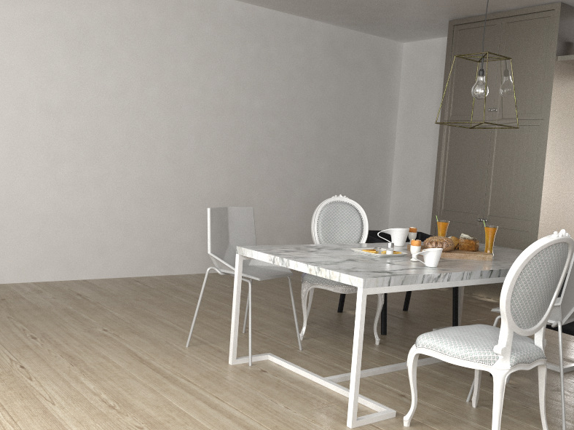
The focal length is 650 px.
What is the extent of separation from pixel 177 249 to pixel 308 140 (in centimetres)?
169

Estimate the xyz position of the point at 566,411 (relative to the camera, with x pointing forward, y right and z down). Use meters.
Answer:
(2.85, 1.22, 0.86)

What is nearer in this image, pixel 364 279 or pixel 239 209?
pixel 364 279

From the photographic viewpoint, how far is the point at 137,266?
17.2 feet

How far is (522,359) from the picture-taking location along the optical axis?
234 centimetres

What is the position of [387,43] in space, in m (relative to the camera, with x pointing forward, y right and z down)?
(6.70, 1.04, -1.78)

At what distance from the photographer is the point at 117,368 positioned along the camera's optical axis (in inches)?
117

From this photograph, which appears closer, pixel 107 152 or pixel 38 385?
pixel 38 385

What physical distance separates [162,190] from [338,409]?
10.1 ft

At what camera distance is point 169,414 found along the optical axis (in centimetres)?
249

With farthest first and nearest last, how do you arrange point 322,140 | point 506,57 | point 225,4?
point 322,140, point 225,4, point 506,57

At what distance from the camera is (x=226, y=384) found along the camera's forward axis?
9.41 feet

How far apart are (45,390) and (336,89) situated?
4.44 meters

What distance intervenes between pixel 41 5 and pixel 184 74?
1219 millimetres

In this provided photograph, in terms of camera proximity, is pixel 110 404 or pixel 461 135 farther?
pixel 461 135

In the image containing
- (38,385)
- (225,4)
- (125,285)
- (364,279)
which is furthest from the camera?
(225,4)

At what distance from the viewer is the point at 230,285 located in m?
5.16

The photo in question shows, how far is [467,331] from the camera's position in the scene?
2.55 metres

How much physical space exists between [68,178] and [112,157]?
382 mm

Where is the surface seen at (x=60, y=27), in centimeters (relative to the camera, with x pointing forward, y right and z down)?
(466, -165, -136)

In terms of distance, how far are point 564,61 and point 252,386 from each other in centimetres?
365

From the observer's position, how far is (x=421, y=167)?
6.64m

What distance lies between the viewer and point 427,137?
6.58m
